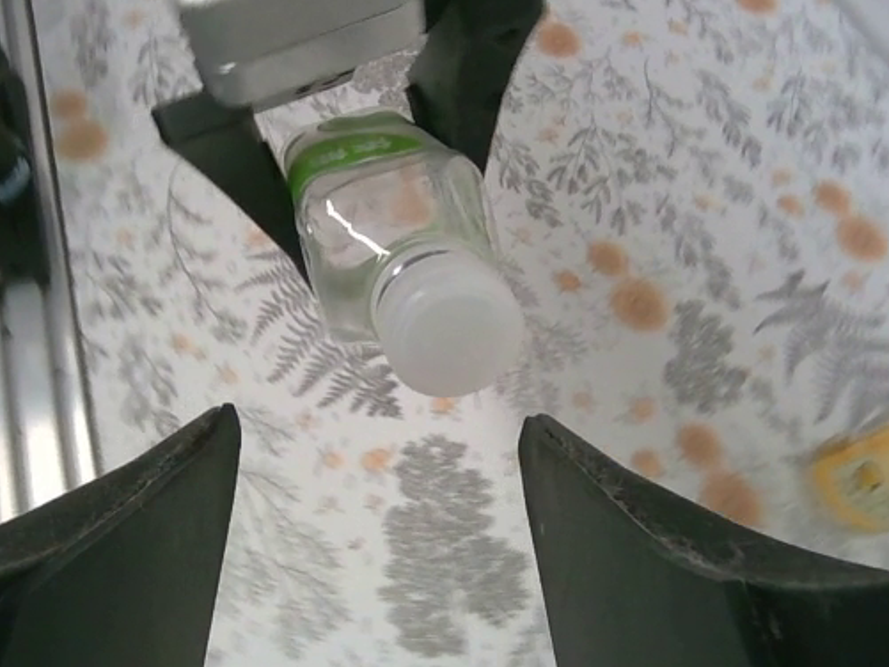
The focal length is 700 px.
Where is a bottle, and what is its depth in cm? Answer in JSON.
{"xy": [380, 208], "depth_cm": 18.4}
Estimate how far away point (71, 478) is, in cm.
42.9
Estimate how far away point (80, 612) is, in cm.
7.4
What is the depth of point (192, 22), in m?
0.11
